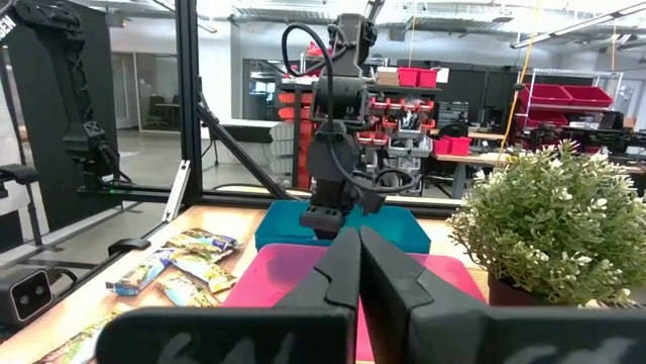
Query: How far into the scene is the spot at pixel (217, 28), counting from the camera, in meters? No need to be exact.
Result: Roughly 4.40 m.
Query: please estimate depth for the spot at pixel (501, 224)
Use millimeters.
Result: Roughly 313 mm.
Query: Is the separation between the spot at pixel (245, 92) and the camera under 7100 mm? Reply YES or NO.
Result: YES.
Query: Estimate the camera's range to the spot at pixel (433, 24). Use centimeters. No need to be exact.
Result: Roughly 426 cm.
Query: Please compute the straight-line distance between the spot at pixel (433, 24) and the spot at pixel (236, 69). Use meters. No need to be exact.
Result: Roughly 2.71 m.
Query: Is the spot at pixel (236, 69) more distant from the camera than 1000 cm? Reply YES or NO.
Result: NO.
